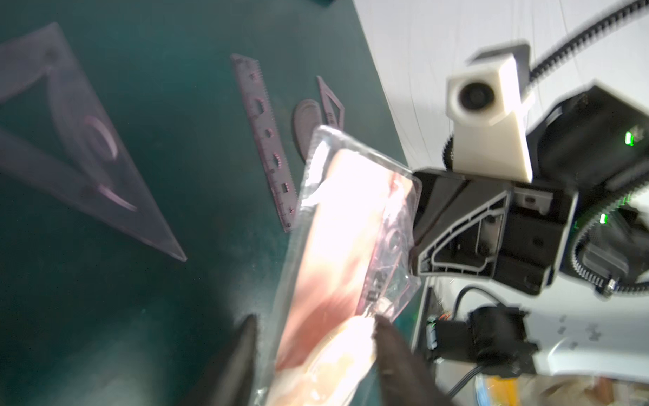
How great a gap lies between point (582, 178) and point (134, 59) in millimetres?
293

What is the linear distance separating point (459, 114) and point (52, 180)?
22.1 centimetres

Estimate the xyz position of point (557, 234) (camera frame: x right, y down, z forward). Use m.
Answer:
(0.147, 0.018, 0.154)

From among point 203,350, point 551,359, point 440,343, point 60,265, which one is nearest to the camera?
point 60,265

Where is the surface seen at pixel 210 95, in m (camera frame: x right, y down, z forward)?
(-0.088, -0.077, 0.176)

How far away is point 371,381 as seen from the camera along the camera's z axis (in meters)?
0.272

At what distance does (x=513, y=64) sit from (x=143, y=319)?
0.241 m

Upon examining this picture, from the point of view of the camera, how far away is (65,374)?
0.096 metres

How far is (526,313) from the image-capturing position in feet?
1.248

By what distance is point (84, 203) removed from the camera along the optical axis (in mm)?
109

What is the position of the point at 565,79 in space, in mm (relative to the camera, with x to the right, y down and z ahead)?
(461, -222, 459)

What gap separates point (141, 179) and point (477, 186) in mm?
212

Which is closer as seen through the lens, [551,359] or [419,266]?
[419,266]

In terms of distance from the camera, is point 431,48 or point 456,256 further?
point 431,48

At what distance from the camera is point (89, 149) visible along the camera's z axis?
0.114 meters

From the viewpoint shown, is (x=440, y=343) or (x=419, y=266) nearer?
(x=419, y=266)

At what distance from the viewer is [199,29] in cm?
17.9

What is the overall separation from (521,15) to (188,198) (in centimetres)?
64.8

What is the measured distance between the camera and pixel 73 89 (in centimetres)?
11.3

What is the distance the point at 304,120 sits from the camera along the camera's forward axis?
10.62 inches

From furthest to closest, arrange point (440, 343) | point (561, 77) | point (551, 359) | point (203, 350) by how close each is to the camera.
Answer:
1. point (561, 77)
2. point (440, 343)
3. point (551, 359)
4. point (203, 350)

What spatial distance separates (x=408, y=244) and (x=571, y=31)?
579mm

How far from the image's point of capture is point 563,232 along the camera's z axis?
153 millimetres
